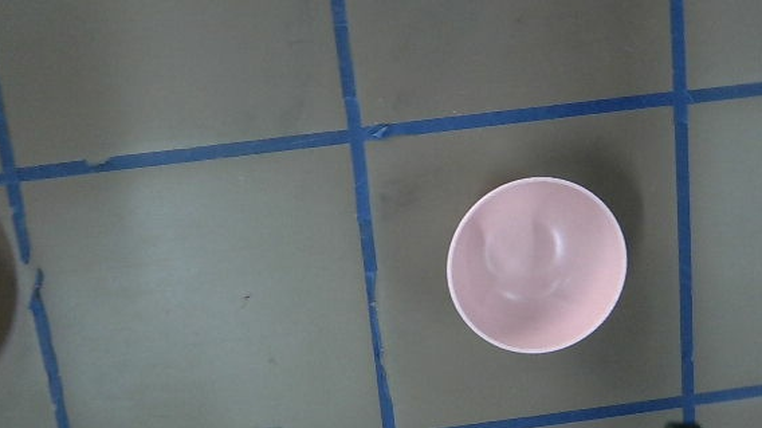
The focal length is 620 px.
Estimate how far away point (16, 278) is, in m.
0.443
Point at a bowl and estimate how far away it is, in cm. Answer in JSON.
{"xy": [538, 248], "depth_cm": 45.7}
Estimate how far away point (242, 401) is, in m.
0.470
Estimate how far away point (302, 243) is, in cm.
45.1
